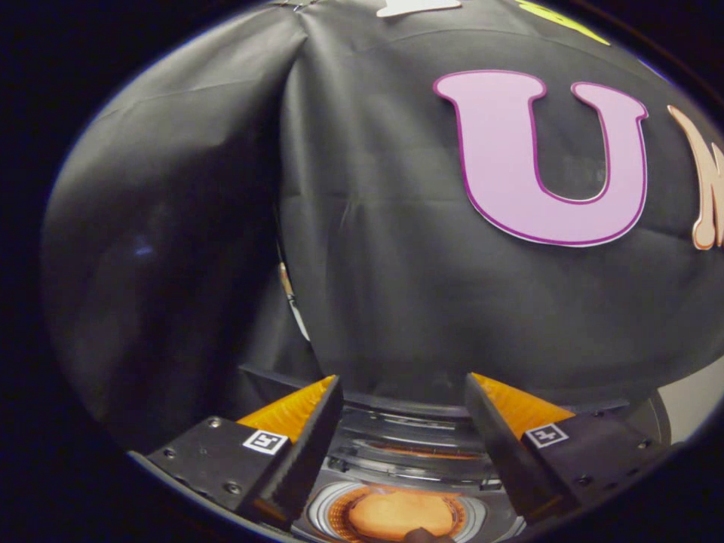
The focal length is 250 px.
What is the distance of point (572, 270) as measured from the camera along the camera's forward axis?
23.5 cm

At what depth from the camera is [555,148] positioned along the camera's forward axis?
191mm

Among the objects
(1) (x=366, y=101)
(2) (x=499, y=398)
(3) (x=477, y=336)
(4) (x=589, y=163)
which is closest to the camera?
(2) (x=499, y=398)

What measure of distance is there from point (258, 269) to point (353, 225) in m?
0.163

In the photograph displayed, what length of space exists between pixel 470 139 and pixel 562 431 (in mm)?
321

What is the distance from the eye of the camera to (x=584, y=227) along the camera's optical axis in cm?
20.8

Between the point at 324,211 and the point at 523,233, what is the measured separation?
26.7 cm

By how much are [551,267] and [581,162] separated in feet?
0.548

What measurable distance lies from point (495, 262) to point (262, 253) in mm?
334

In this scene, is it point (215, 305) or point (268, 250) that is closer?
point (215, 305)

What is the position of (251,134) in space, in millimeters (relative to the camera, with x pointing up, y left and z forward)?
(208, 158, 258)

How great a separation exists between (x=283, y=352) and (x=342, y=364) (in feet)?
0.371

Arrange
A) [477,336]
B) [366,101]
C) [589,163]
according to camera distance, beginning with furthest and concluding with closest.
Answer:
[477,336], [366,101], [589,163]

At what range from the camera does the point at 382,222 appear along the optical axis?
332mm

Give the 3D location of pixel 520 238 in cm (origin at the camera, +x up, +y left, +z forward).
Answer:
(5.0, -19.7, 26.2)

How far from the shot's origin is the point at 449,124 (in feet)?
0.810

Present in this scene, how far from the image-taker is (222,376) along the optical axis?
12.16 inches

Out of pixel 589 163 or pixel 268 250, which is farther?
pixel 268 250

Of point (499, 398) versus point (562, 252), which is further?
point (562, 252)

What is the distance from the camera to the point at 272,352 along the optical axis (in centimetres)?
38.9

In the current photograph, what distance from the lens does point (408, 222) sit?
0.319 m

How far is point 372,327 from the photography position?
40.4cm

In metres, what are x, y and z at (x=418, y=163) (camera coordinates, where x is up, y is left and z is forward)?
(0.159, -0.065, 0.282)
